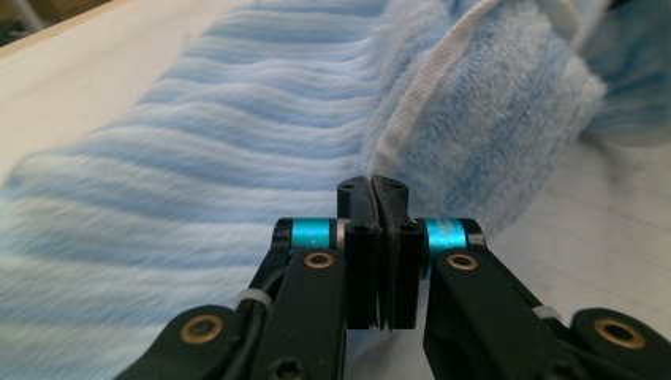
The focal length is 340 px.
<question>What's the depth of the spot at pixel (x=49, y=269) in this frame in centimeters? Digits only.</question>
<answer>13.4</answer>
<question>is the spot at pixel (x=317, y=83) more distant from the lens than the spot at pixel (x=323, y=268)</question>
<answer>Yes.</answer>
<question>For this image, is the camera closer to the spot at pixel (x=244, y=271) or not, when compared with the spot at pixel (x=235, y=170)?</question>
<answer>Yes.</answer>
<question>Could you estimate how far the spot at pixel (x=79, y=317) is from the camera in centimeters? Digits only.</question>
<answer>12.1</answer>
